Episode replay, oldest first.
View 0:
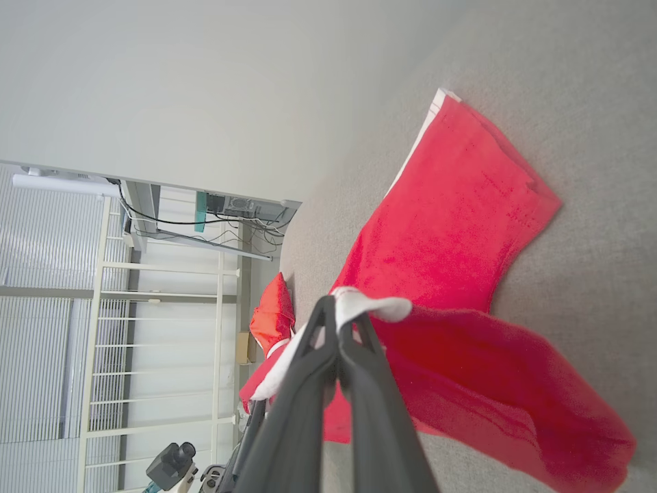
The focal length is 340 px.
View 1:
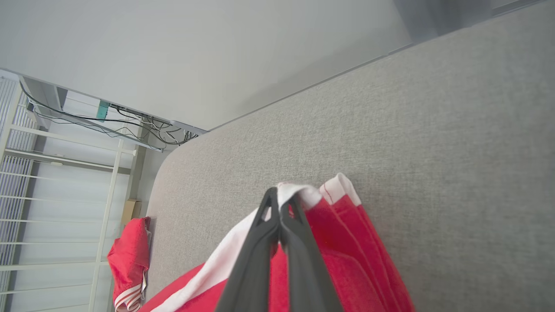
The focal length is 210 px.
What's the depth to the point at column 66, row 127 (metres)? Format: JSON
{"estimate_m": 1.42}
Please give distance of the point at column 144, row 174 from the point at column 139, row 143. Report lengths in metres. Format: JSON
{"estimate_m": 0.42}
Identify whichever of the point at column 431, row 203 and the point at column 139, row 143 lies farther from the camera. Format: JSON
{"estimate": "point at column 139, row 143"}
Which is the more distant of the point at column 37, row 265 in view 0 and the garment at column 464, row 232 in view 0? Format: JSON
{"estimate": "point at column 37, row 265 in view 0"}
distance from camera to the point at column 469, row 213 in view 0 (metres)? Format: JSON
{"estimate_m": 0.24}
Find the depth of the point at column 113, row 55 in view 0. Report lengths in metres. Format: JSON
{"estimate_m": 0.60}
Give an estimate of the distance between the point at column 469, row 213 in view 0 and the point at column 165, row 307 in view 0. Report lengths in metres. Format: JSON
{"estimate_m": 2.08}
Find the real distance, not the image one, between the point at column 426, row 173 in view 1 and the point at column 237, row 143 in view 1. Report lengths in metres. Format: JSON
{"estimate_m": 0.23}
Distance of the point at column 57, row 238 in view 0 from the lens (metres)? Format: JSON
{"estimate_m": 1.86}
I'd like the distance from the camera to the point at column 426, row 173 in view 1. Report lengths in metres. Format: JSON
{"estimate_m": 0.14}
